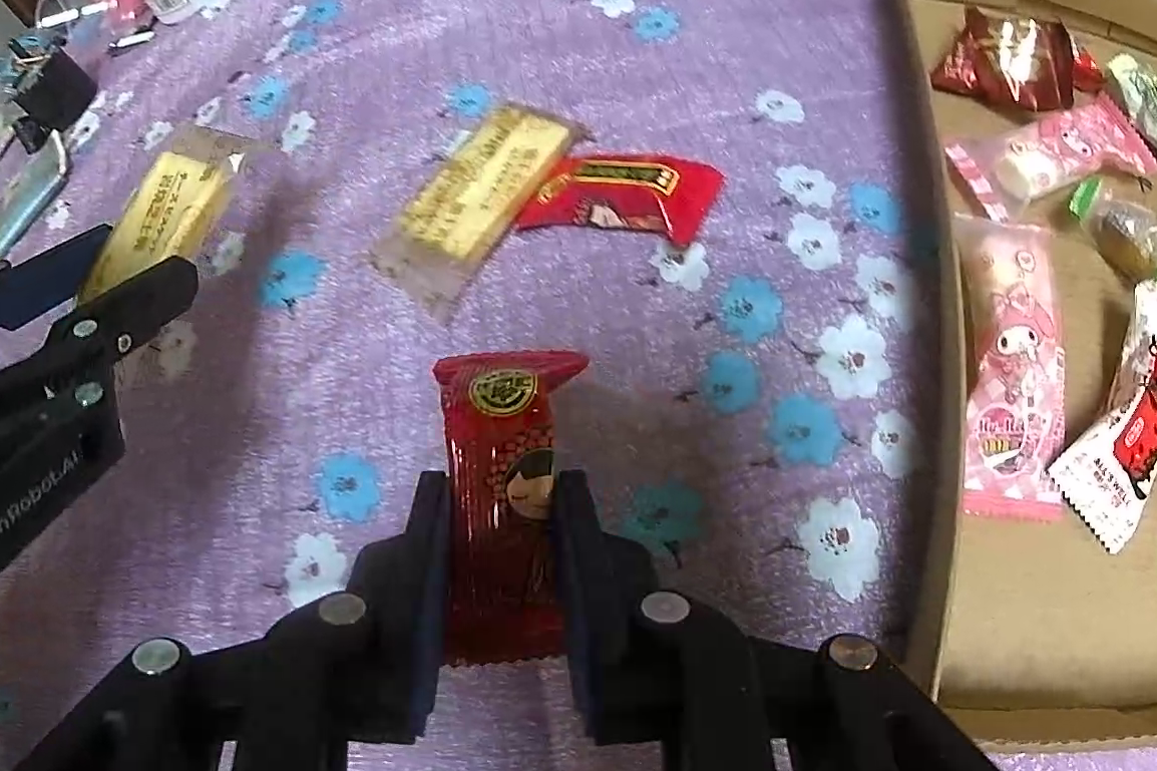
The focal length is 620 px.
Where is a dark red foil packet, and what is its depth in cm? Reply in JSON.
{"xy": [644, 194], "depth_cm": 18.1}
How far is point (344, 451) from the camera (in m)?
0.190
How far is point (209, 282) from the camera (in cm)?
24.4
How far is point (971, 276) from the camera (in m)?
0.140
